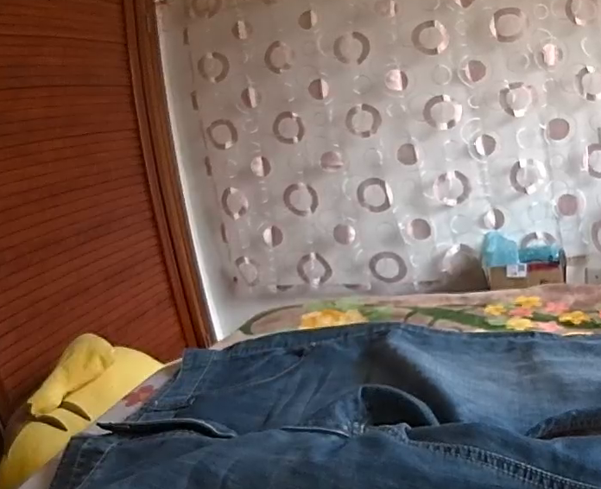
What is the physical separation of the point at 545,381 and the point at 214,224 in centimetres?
217.9

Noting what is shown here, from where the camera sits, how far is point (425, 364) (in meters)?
0.46

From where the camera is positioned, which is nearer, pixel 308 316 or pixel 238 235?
pixel 308 316

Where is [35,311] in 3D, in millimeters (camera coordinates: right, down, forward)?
(-549, 104, 995)

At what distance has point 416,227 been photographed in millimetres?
2195

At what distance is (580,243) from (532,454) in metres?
1.95

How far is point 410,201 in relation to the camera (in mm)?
2181

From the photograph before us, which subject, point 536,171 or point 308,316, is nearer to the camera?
point 308,316

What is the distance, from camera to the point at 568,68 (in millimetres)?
1842

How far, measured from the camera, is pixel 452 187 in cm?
211.6

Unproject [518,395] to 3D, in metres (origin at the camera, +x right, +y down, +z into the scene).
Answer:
(0.184, 0.125, 0.411)

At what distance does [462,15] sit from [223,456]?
2.05m

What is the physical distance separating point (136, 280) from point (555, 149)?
63.49 inches

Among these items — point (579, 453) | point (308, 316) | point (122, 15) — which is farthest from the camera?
point (308, 316)

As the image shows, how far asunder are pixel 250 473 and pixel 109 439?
0.18 meters

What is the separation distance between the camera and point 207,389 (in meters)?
0.55

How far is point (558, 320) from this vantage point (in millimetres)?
1225

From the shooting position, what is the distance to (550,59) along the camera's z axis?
1.86 meters

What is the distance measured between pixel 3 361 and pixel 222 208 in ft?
5.33

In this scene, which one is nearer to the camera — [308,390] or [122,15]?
[308,390]

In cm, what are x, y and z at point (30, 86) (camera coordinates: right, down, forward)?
(-60.1, -37.0, 103.2)

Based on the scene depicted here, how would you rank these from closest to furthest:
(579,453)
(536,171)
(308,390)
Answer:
(579,453)
(308,390)
(536,171)

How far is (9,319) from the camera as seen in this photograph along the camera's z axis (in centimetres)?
92.7
